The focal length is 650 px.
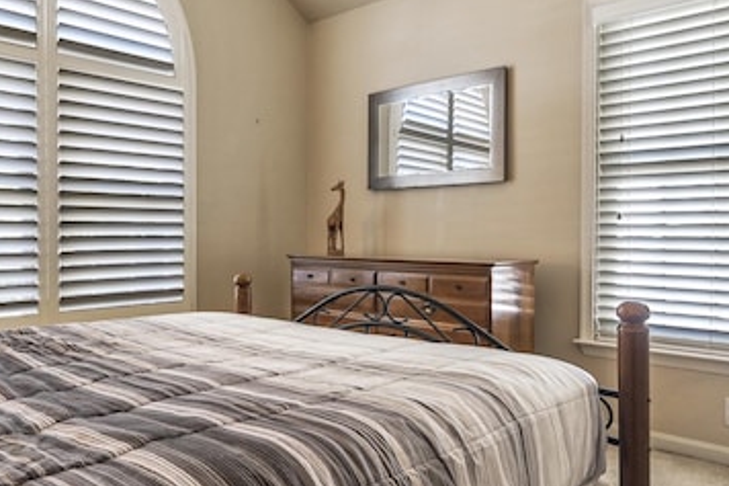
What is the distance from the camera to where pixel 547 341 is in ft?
11.8

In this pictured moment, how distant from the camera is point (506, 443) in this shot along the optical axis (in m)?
1.26

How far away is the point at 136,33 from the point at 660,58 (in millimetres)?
2675

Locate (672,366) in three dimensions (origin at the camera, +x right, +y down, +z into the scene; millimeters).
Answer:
(1405, 563, 3286)

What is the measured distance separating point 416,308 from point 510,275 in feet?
1.61

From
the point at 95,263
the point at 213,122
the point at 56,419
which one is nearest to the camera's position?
the point at 56,419

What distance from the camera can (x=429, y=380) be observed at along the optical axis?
4.51 feet

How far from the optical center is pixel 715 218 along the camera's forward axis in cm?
315

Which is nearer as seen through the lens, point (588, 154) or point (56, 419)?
point (56, 419)

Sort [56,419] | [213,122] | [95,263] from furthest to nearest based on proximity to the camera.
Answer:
1. [213,122]
2. [95,263]
3. [56,419]

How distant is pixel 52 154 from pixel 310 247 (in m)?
1.95

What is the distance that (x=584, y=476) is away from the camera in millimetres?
1554

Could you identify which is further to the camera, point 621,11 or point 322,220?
point 322,220

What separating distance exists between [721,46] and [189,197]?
277 centimetres

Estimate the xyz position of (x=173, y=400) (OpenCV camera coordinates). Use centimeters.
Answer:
(-35, 29, 117)

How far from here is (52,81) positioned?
10.1 feet

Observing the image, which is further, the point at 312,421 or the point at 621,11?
the point at 621,11

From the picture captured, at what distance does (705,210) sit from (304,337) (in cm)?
217

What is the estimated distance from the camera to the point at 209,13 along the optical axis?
3890 mm

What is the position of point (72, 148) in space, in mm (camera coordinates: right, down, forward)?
(-1523, -492, 3196)

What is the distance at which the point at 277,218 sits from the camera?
14.4ft

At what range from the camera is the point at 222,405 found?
3.73ft

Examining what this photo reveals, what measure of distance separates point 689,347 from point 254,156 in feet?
8.53
